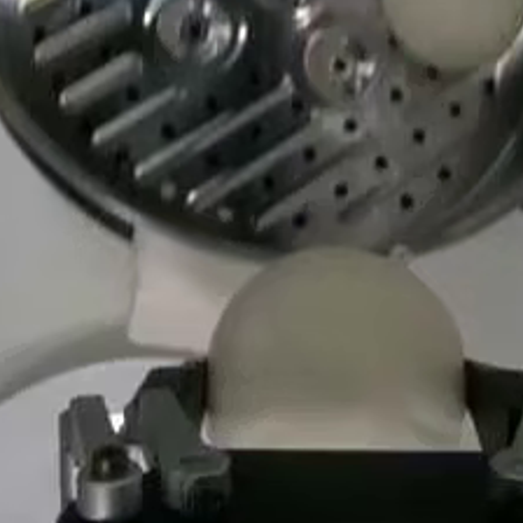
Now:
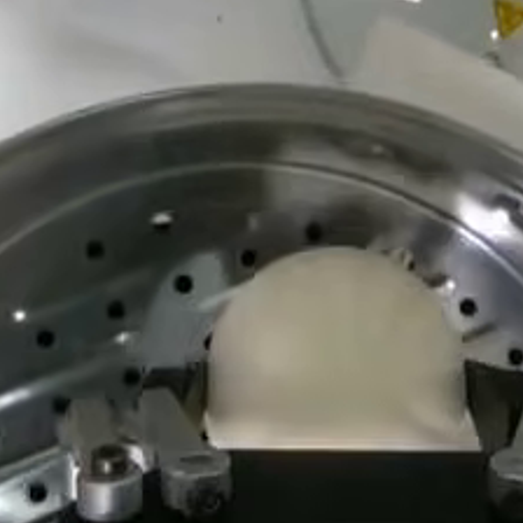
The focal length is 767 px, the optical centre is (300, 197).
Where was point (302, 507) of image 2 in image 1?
on the gripper
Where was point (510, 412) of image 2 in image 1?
on the gripper
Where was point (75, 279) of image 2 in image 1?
out of view
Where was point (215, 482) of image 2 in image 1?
on the gripper
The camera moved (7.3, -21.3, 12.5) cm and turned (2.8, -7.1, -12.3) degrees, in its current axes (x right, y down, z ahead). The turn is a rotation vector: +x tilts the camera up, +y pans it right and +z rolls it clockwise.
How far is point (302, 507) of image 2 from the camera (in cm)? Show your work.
Match in image 1: it moves with the camera, so can't triangulate
Estimated depth ~ 14.7 cm
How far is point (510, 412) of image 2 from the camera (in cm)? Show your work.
Match in image 1: it moves with the camera, so can't triangulate
Estimated depth ~ 18.8 cm
